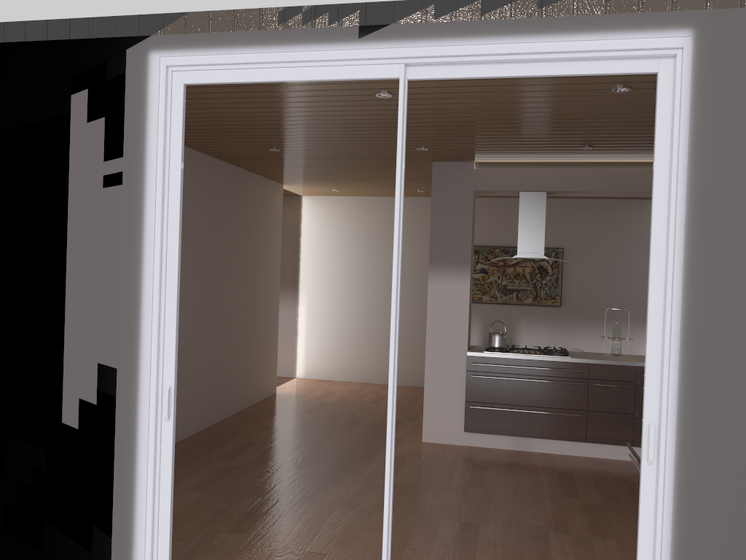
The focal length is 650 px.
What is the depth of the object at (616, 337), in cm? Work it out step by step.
Endpoints: (616, 322), (616, 356)
Actual size ≈ 32.0 cm
Apparent size = 356 - 322 = 34 px
Distance from the camera = focal length * actual size / apparent size = 650 * 32.0 / 34 = 611.8 cm
